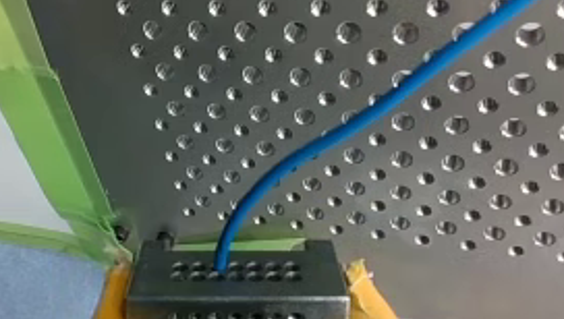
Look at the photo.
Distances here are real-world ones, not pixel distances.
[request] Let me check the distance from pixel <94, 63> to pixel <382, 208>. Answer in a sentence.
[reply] I'd say 5.9 inches.
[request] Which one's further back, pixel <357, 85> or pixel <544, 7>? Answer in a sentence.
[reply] Pixel <357, 85> is the farther one.
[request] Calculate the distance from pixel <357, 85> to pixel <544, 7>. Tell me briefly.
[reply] Around 2.8 inches, point to point.
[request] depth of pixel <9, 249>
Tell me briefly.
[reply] 17.0 inches.
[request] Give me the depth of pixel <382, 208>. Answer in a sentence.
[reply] The camera is 11.8 inches from pixel <382, 208>.
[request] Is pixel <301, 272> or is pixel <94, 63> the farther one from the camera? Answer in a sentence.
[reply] The farther one is pixel <94, 63>.
